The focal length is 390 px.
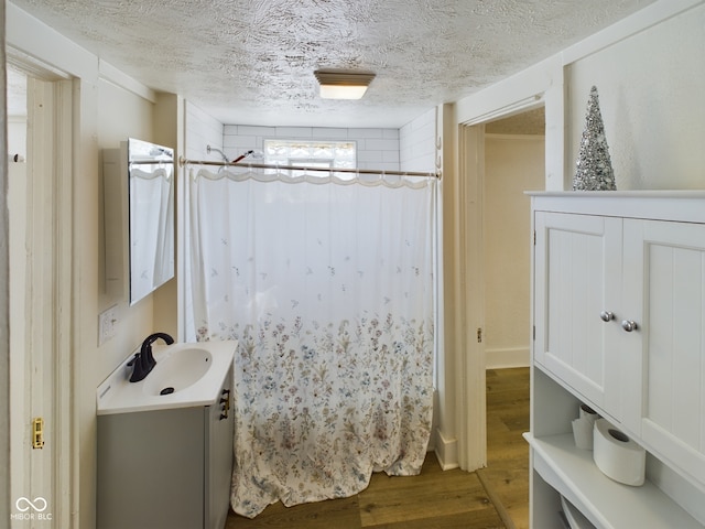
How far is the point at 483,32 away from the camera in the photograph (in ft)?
4.33

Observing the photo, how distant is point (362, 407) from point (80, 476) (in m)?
1.40

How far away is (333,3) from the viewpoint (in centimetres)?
112

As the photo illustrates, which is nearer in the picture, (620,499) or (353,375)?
(620,499)

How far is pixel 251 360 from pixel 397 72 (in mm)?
1674

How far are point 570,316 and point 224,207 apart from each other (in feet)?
5.71

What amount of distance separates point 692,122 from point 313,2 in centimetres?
110

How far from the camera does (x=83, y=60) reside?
56.0 inches

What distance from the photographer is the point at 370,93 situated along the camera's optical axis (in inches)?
82.6

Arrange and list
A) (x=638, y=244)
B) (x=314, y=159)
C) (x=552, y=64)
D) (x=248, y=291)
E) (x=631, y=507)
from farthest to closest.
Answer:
(x=314, y=159) > (x=248, y=291) > (x=552, y=64) > (x=631, y=507) > (x=638, y=244)

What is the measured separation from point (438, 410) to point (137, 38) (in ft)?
8.16

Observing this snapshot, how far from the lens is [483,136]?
2324 mm

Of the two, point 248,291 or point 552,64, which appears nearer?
point 552,64

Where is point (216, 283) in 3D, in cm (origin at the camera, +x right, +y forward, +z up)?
(-76, 216, -11)

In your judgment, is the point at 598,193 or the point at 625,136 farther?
the point at 625,136

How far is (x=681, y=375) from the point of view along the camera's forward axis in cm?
83

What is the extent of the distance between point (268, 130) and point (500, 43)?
2158mm

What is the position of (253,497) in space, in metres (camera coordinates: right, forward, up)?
(-0.54, 2.11, -1.27)

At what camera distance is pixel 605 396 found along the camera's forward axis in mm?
1034

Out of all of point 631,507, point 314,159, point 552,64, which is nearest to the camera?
point 631,507

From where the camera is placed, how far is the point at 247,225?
85.4 inches

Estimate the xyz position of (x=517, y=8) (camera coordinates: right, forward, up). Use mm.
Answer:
(490, 1152, 762)

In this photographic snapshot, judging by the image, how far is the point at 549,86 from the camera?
157cm
